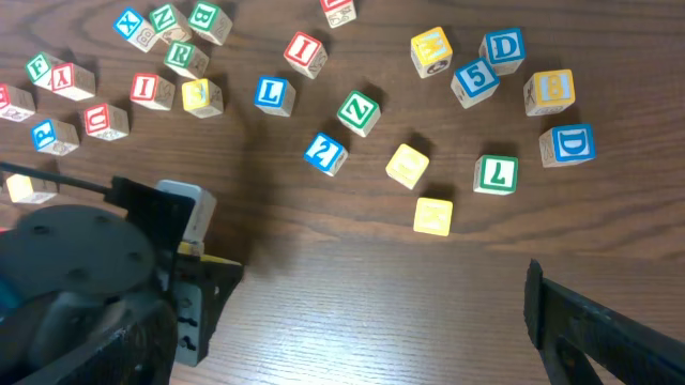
The real width of the yellow cube at pixel (431, 219) is roughly 0.03 m.
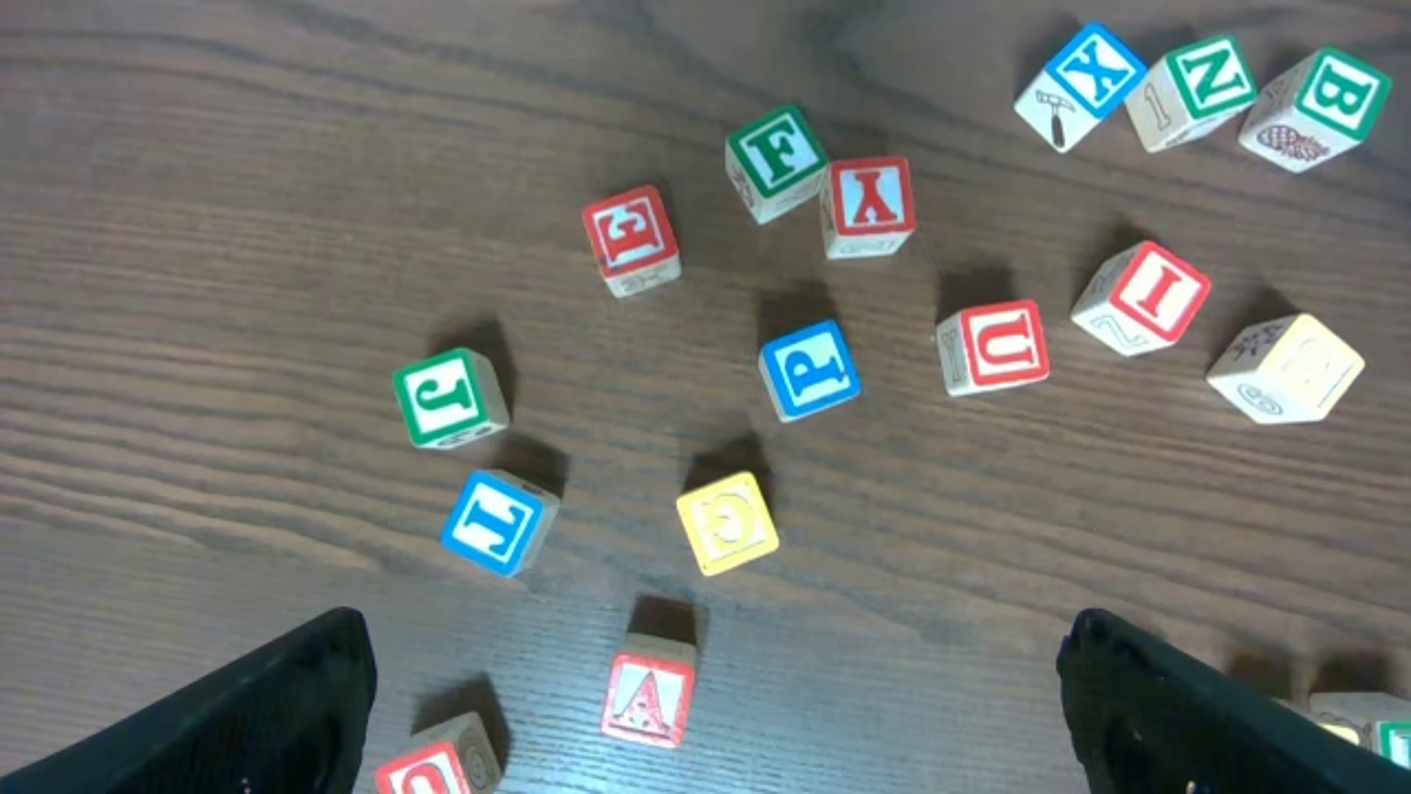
The real width of the blue-framed cube at pixel (805, 360) is roughly 0.03 m.
